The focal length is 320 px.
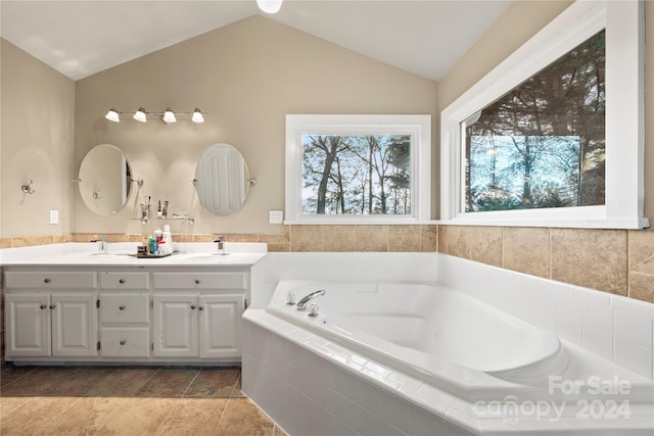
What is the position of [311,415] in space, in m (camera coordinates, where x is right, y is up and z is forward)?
(-0.07, -0.88, 1.44)

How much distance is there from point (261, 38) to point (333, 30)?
662 mm

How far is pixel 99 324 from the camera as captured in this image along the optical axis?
2.23 m

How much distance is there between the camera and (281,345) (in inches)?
63.6

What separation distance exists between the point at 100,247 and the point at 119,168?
70 centimetres

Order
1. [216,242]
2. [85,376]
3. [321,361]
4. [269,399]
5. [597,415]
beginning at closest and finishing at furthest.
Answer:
[597,415], [321,361], [269,399], [85,376], [216,242]

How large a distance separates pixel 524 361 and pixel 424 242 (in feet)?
5.31

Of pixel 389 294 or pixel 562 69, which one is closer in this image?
pixel 562 69

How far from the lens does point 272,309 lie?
6.14 feet

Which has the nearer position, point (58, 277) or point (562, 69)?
point (562, 69)

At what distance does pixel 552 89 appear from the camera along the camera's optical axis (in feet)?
5.34

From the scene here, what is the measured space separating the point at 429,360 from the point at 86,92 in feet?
11.2

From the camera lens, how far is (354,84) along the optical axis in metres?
2.81

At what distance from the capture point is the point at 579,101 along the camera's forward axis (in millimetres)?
1463

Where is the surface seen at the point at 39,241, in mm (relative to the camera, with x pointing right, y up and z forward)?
(-2261, -185, 2537)

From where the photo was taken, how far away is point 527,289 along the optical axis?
166cm

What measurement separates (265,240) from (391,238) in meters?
1.10

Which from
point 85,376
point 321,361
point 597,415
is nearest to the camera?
point 597,415

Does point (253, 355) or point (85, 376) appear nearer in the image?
point (253, 355)

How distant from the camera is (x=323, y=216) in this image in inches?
112

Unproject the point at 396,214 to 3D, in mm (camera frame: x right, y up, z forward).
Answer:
(624, 27, 2877)

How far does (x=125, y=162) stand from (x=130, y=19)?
3.69 feet

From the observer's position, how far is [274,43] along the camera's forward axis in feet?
9.25
